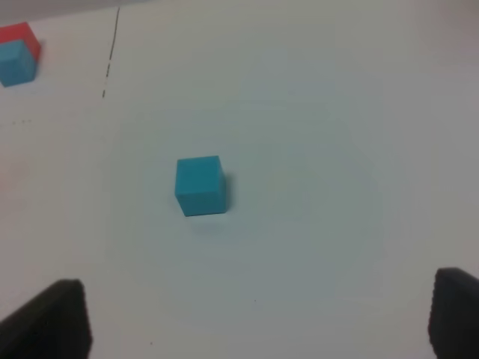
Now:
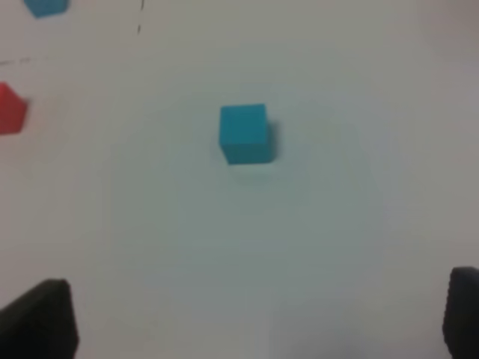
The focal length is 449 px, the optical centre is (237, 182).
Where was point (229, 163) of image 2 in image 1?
[184, 214]
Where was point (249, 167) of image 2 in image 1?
[205, 216]
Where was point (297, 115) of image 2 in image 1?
[250, 168]
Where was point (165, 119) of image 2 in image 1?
[125, 174]
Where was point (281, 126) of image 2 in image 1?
[236, 177]
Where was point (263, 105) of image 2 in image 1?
[217, 156]
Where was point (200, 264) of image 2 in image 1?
[155, 311]
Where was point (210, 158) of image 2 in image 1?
[168, 209]
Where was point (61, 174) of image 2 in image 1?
[21, 229]
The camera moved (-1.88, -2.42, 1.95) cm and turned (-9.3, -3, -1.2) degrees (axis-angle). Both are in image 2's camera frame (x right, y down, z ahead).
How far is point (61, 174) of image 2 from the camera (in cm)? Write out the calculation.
Match in image 1: (21, 229)
Lens distortion: small
With the camera's turn undone = (21, 229) rotated by (9.3, 3, 1.2) degrees = (50, 151)
Shift in y = 151 - 174 = -23 px
Pixels from centre = 151 - 182 = -31 px
Depth = (focal length · move down - pixels from centre · move ahead) / shift = (449 · (-2.42) - (-31) · 1.95) / (-23) = (-1086.58 - (-60.45)) / (-23) = -1026.13 / (-23) = 44.6 cm
